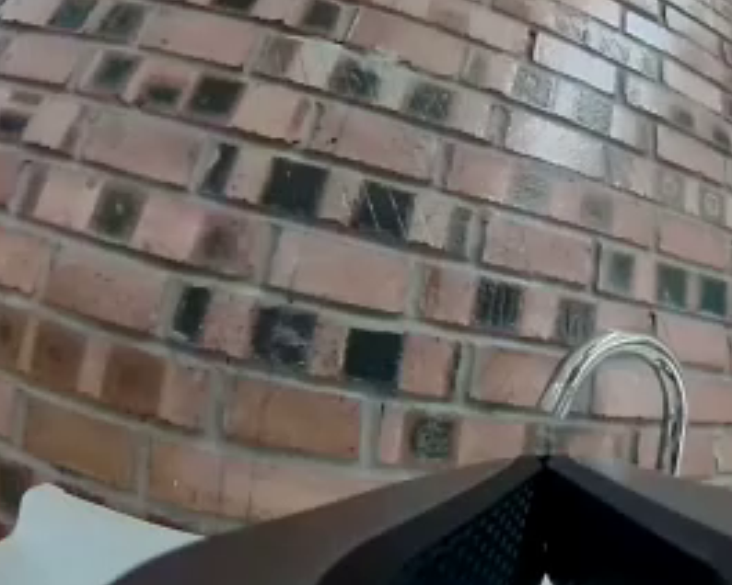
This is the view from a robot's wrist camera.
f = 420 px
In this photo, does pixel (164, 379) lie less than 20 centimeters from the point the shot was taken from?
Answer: No
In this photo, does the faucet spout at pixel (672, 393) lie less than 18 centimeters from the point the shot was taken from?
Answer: No
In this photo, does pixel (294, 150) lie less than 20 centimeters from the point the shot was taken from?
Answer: No
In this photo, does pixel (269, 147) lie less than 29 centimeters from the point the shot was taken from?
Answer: No
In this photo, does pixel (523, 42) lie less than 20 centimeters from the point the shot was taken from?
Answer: No
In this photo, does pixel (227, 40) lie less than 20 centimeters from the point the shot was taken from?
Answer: No
